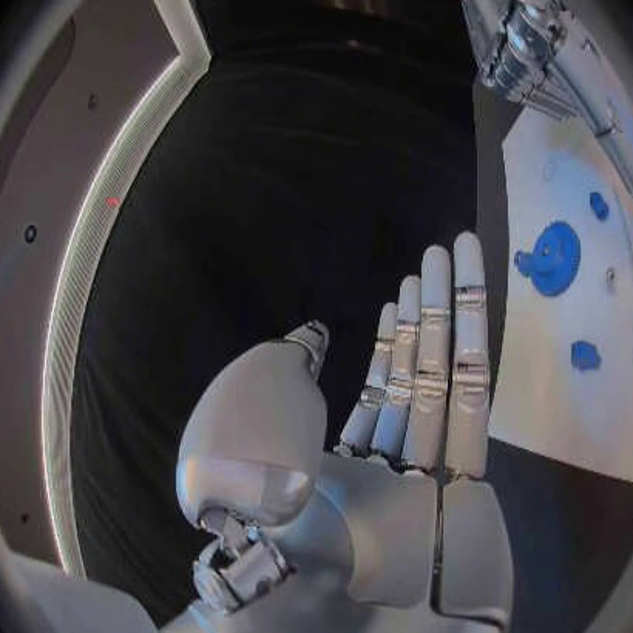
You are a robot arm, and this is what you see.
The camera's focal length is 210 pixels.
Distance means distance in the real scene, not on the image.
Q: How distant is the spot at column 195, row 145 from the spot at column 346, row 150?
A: ~79.7 cm
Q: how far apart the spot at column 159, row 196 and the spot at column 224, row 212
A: Just about 49.3 cm.
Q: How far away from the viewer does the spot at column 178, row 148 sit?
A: Close to 90.1 cm.
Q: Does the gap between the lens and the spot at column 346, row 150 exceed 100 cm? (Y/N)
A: N
